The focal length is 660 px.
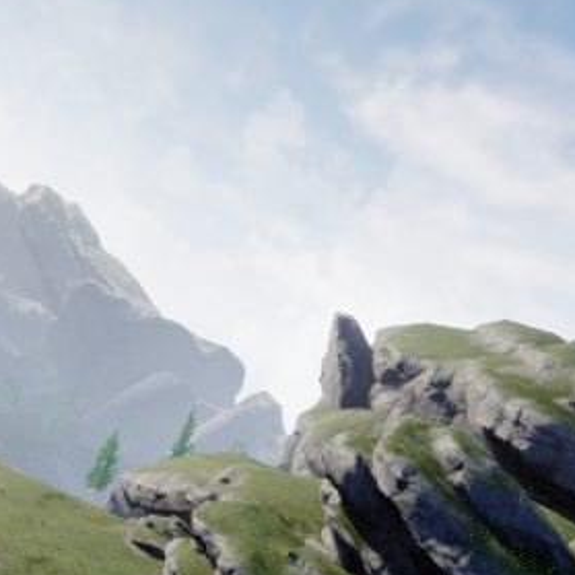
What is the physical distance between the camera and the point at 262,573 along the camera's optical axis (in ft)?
116

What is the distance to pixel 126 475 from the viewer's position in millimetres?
60786

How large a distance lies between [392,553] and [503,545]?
6.09 meters

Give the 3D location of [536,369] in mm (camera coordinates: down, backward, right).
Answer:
(8347, -65930, 23528)

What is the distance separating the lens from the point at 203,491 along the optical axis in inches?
1948

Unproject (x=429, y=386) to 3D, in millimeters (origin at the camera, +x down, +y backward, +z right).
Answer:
(10482, -68531, 14046)

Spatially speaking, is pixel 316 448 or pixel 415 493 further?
pixel 316 448

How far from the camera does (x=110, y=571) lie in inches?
1524

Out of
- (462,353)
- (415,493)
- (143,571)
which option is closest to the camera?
(415,493)

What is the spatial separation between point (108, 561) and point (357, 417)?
3593 centimetres

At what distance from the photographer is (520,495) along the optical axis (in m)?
36.1

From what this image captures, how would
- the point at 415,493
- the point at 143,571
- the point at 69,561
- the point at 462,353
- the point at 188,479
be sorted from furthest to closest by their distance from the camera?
1. the point at 462,353
2. the point at 188,479
3. the point at 143,571
4. the point at 69,561
5. the point at 415,493

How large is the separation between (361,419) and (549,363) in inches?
746

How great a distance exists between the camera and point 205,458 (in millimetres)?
59412

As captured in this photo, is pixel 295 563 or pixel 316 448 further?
pixel 316 448

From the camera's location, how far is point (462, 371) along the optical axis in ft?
221

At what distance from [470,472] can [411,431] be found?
15.5ft

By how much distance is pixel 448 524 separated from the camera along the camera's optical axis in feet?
111

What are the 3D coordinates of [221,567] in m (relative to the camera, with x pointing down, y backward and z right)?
(15.70, -35.79, -3.79)

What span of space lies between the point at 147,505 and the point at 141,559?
13.1 m

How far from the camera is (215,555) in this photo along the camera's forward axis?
123 feet

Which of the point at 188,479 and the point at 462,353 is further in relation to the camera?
the point at 462,353

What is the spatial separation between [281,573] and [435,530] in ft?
28.8
